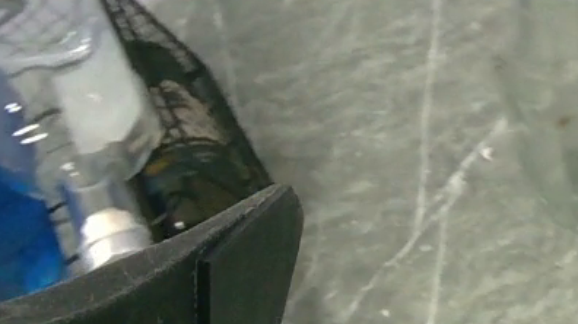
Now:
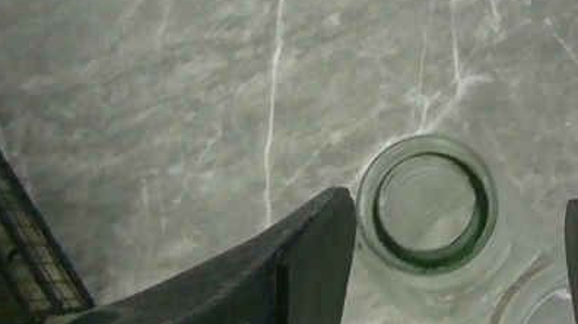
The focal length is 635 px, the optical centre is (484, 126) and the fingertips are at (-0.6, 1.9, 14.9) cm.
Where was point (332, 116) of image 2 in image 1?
[473, 91]
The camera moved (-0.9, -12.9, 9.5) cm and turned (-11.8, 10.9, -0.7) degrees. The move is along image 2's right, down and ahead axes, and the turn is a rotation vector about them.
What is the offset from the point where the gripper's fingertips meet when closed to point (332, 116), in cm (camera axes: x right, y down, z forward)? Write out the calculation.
Same point in image 1: (473, 91)
Lens distortion: small
Corrected for the turn = (473, 91) rotated by (11.8, -10.9, 0.7) degrees = (349, -47)
Disparity in y = -47 − 116 = -163 px
Pixels from centre = -47 − 126 = -173 px
Depth = (focal length × move down − pixels from centre × move ahead) / disparity = (635 × (-12.9) − (-173) × 9.5) / (-163) = (-8191.5 − (-1643.5)) / (-163) = -6548 / (-163) = 40.2 cm
Right of the camera = (x − centre x) × depth / focal length = (332 − 484) × 40.2 / 635 = -9.6 cm
Down from the camera = (y − centre y) × depth / focal length = (116 − 126) × 40.2 / 635 = -0.6 cm
Offset = (right, down, depth) − fingertips = (-9.6, -0.6, 40.2) − (-0.6, 1.9, 14.9) = (-9.0, -2.5, 25.3) cm
Is that point where the fingertips would close? no
